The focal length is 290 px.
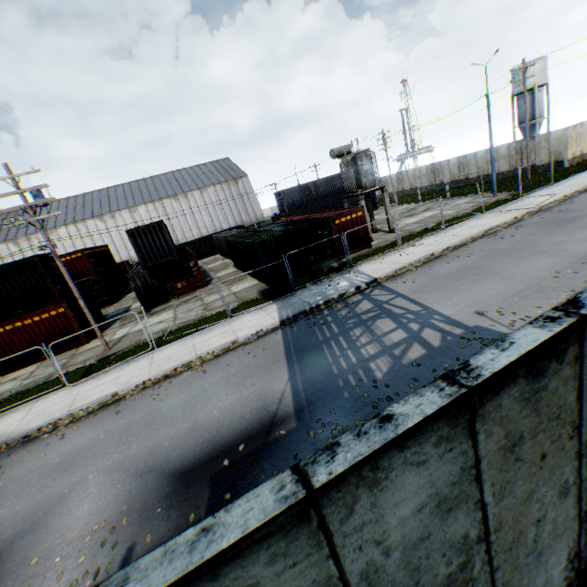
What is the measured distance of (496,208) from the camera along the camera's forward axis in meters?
20.9

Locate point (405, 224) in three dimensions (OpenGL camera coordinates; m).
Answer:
(9.58, 5.91, -25.03)

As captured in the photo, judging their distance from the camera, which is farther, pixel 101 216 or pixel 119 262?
pixel 101 216

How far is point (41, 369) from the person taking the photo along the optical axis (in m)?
16.6

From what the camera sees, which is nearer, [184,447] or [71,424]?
[184,447]

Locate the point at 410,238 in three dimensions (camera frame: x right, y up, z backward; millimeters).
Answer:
(8006, 3799, -20094)

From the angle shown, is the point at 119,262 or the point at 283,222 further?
the point at 119,262

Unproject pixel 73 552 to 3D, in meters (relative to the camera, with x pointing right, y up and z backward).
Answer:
(-4.27, -5.04, -5.71)

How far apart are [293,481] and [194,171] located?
70629 millimetres

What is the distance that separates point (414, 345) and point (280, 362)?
4367 mm

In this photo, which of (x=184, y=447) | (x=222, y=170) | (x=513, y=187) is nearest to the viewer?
(x=184, y=447)

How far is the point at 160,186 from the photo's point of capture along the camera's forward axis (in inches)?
2301

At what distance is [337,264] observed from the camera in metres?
19.6

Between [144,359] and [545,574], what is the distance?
14.1m

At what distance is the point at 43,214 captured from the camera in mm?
53469

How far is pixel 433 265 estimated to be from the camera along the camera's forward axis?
1458cm

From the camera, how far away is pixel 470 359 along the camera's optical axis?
2174 millimetres

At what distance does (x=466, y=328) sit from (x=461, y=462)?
7.90 m

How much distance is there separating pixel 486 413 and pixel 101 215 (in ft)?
204

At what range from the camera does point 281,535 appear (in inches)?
61.3

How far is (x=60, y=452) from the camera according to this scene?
8.93 meters

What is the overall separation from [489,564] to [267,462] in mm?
4706

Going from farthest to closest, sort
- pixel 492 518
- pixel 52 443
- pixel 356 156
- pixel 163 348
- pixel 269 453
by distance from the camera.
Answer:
pixel 356 156 → pixel 163 348 → pixel 52 443 → pixel 269 453 → pixel 492 518
